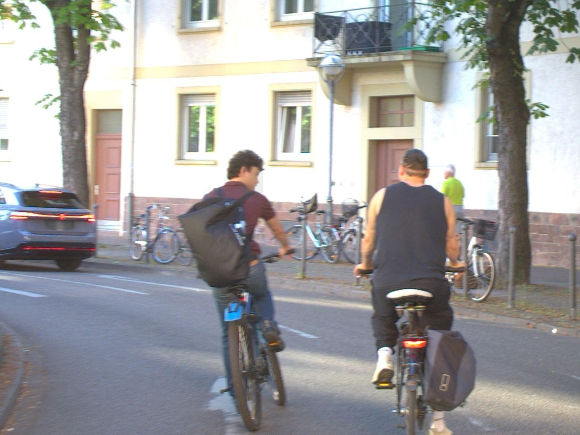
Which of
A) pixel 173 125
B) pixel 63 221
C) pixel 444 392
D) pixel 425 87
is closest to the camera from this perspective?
pixel 444 392

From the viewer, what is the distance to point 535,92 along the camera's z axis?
21.9 meters

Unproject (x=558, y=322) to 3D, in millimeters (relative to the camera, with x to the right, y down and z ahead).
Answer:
(3127, 1210, 17292)

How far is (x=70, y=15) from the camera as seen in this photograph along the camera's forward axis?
31488mm

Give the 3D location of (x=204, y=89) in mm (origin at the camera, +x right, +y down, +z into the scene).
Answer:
(-1982, -2945, 34437)

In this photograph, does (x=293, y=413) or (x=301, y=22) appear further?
(x=301, y=22)

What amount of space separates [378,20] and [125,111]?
31.9 feet

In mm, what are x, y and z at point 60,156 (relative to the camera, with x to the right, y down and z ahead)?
(-5754, -1508, 37291)

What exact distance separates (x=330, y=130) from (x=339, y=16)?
249 cm

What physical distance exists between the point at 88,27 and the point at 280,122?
695 centimetres

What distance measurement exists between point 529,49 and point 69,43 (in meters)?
17.8

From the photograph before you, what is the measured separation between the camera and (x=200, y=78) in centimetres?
3449

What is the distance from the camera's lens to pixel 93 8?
31179 millimetres

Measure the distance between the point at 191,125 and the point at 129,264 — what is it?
772 cm

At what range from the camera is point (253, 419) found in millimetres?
9567

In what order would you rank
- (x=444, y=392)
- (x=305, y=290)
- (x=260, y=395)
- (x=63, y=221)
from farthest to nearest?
(x=63, y=221) → (x=305, y=290) → (x=260, y=395) → (x=444, y=392)

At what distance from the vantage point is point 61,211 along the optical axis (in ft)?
84.3

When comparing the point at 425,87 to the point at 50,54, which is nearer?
the point at 425,87

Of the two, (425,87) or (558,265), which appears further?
(425,87)

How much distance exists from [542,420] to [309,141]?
22.5m

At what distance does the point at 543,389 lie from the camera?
456 inches

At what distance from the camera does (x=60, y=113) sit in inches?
1470

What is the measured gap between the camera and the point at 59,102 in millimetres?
32188
